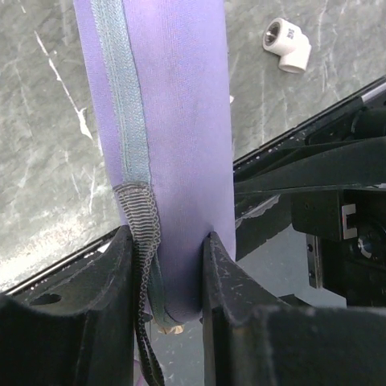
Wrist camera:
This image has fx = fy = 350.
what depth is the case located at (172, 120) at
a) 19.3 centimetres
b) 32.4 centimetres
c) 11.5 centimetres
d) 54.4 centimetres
c
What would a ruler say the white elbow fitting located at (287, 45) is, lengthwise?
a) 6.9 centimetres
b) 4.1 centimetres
a
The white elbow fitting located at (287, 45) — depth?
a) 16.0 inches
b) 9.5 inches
a
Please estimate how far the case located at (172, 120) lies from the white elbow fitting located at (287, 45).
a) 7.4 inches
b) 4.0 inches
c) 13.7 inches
c
